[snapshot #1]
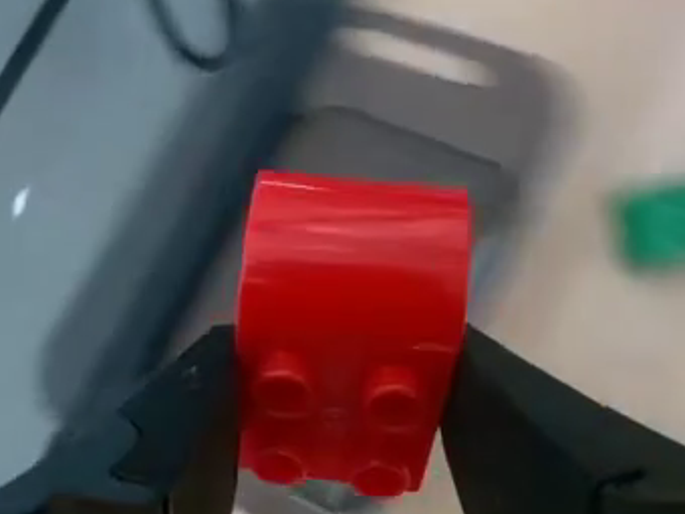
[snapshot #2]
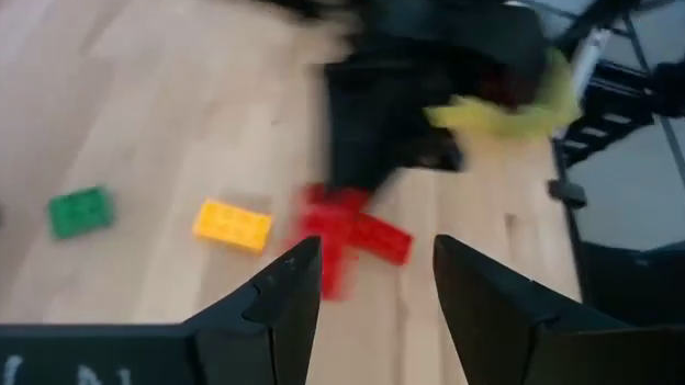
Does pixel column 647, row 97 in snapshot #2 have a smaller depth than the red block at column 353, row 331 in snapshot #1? No
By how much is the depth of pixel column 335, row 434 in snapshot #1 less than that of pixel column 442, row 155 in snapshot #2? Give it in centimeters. 15.7
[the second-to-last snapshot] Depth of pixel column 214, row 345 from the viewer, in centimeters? 9.6
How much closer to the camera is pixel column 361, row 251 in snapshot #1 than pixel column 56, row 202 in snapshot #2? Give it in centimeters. 21.1
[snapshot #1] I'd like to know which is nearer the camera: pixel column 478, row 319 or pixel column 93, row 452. pixel column 93, row 452
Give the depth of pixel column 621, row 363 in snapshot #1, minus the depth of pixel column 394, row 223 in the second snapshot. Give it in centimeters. -12.3
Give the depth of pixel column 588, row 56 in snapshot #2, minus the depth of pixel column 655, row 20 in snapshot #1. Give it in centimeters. 18.4
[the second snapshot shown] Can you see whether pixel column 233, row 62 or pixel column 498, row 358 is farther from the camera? pixel column 233, row 62
